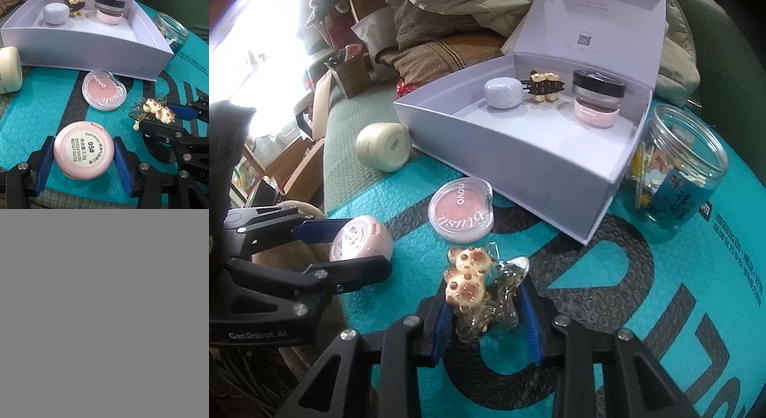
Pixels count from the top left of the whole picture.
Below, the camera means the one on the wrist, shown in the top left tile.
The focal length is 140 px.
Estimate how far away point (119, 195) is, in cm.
12.5
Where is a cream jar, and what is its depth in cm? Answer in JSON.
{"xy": [0, 73], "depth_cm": 12.5}
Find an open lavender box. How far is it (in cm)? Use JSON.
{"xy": [86, 56], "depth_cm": 16.6}
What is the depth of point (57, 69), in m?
0.19
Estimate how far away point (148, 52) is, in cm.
15.4
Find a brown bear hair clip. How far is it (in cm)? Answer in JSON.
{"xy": [74, 3], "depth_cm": 23.6}
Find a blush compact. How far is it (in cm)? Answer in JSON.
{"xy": [103, 90], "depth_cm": 17.0}
